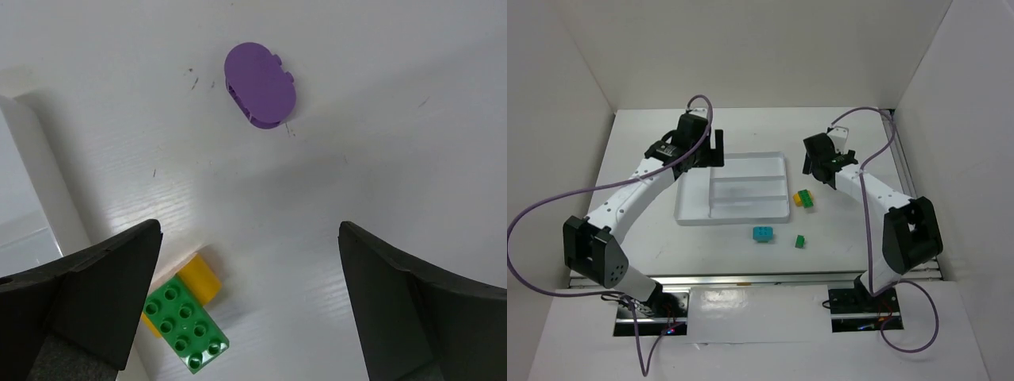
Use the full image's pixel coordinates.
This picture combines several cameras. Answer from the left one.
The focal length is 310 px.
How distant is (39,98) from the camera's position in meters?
0.246

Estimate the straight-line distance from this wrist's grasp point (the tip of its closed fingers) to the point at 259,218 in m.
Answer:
0.113

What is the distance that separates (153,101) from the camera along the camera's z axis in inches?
9.98

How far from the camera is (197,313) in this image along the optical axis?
0.215 metres

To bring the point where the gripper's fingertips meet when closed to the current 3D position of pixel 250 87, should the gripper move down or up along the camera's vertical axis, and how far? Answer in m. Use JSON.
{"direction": "up", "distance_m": 0.093}

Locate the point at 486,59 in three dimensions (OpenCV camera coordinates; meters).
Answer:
(0.201, -0.115, 0.274)

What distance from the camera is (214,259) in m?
0.260

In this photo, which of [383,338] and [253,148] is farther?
[253,148]

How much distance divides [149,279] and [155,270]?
0.128 meters

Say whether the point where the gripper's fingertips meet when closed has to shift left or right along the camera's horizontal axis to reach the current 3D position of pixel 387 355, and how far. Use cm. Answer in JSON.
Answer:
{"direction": "right", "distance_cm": 4.4}

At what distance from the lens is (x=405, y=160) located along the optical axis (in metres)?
0.271

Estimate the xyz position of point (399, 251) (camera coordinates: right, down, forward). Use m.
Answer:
(0.047, 0.021, 0.104)

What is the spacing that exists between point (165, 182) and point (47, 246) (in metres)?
0.106

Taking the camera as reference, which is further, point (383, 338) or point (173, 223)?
point (173, 223)

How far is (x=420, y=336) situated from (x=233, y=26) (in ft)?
0.845

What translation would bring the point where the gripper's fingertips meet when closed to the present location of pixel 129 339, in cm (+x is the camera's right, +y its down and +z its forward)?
(-4.4, 3.8, -3.2)

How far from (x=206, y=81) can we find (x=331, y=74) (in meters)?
0.106

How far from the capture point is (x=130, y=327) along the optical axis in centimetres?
11.8

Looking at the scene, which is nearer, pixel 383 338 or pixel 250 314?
pixel 383 338

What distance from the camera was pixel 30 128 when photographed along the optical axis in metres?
0.229

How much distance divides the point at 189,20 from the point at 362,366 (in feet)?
1.085

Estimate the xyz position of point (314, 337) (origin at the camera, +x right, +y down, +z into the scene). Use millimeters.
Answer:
(46, 129, 268)

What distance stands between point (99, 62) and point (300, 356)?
0.298 metres

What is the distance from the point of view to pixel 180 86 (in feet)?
0.836

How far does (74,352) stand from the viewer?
0.083 metres
